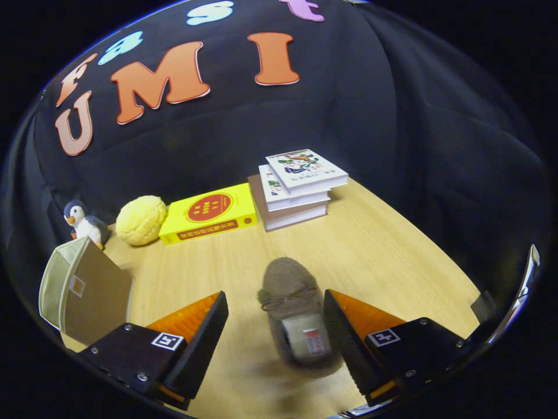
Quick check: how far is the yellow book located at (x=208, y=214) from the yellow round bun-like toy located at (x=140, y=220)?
18.8 centimeters.
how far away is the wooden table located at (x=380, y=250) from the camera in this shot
33.7 centimeters.
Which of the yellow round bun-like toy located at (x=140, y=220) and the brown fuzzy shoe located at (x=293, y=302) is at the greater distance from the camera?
The yellow round bun-like toy.
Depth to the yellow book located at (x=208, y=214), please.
46.4 centimeters.
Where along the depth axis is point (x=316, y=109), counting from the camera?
60.9 centimeters.
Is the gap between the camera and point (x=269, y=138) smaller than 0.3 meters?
No.
